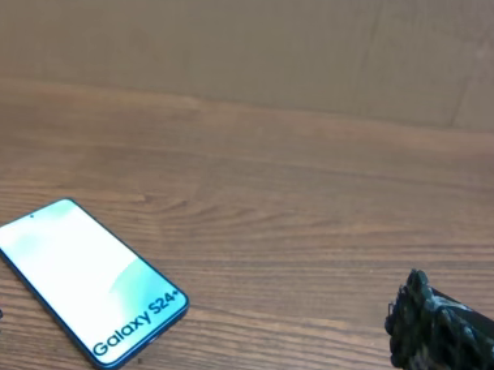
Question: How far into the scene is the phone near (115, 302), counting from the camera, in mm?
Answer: 286mm

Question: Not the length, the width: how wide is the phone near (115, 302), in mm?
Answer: 73mm

